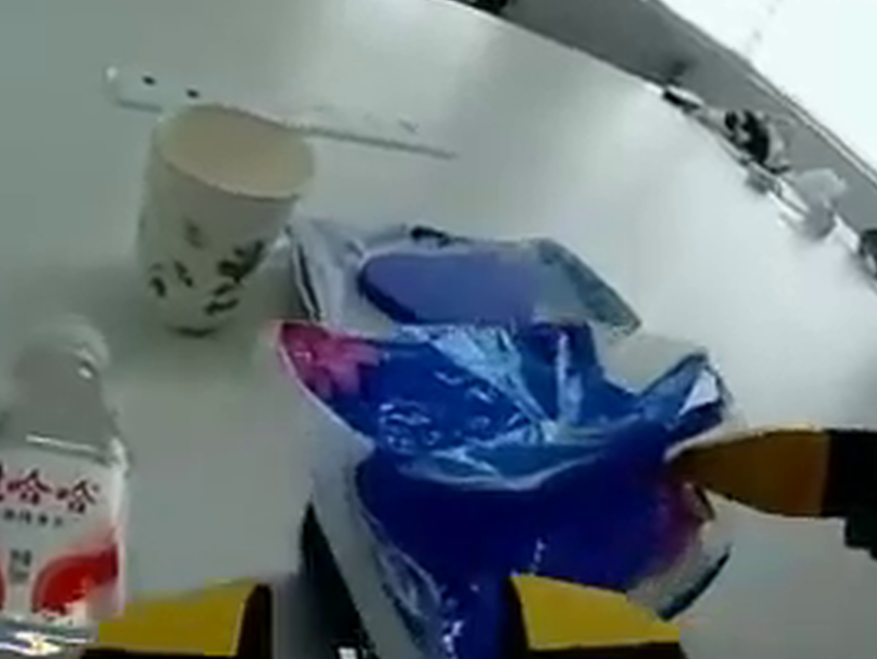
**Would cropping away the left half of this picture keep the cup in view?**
No

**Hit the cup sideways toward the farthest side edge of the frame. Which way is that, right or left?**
Right

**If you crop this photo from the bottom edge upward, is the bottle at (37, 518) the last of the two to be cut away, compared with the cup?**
No

